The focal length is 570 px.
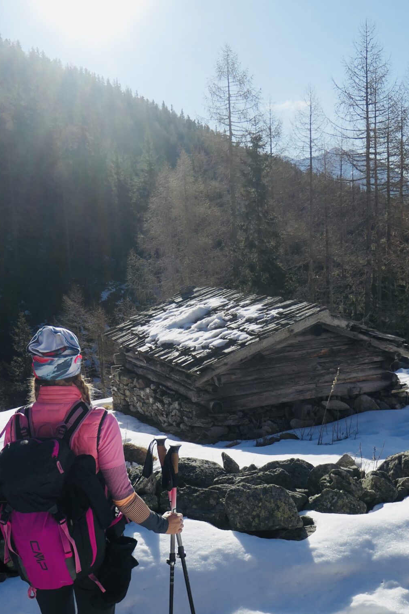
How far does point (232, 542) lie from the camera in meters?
4.73

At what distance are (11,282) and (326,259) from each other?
29.4 meters

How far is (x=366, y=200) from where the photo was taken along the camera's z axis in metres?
31.9

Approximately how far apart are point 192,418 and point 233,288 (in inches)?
766

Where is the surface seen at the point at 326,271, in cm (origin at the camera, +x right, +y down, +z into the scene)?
(682, -190, 3250)

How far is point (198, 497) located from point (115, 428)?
2.77 m

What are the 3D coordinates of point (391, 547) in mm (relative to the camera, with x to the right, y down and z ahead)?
(1619, 2074, 4732)

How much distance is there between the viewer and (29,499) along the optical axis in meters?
2.57

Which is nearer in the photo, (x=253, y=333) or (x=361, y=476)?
(x=361, y=476)

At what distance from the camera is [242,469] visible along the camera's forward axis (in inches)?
258

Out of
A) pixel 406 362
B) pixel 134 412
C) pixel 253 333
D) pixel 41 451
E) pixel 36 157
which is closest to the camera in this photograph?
pixel 41 451

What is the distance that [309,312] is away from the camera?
12.3 m

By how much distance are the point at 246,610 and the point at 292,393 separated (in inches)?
326

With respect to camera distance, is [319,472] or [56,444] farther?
[319,472]

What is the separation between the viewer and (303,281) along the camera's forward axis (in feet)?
113

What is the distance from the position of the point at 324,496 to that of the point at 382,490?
66 cm

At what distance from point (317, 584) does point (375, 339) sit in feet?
30.2

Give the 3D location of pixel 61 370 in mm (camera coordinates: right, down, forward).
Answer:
(-738, 330, 2886)

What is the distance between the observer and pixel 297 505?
18.4 ft

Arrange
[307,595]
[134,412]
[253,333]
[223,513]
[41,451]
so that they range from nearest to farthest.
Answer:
[41,451] → [307,595] → [223,513] → [253,333] → [134,412]

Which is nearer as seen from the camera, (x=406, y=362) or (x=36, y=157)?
(x=406, y=362)

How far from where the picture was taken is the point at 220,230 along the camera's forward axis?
33.0 meters

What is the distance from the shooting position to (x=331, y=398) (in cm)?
1283
